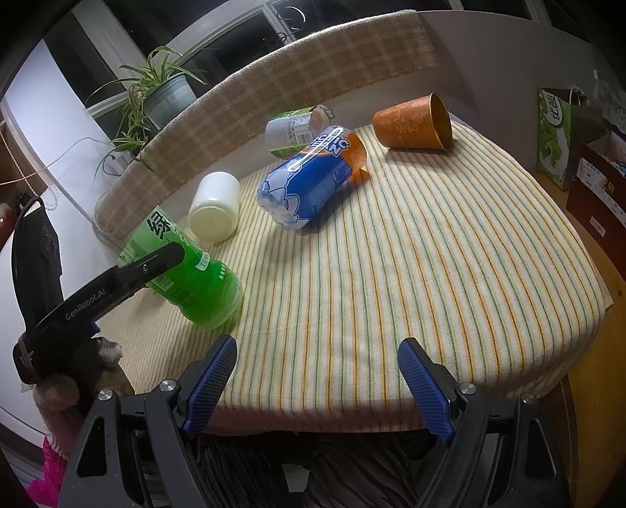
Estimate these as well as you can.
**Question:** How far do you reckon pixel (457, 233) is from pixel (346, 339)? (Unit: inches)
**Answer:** approx. 4.9 in

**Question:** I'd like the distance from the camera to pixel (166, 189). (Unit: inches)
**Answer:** approx. 18.8 in

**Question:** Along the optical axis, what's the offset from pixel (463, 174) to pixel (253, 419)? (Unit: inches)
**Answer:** approx. -1.4 in

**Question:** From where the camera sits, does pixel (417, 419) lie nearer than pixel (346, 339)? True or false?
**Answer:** true

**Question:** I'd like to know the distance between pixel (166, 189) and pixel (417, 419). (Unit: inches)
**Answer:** approx. 24.5 in

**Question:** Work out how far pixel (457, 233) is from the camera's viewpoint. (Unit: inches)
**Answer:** approx. 6.9 in

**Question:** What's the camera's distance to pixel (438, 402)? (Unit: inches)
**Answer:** approx. 2.5 in

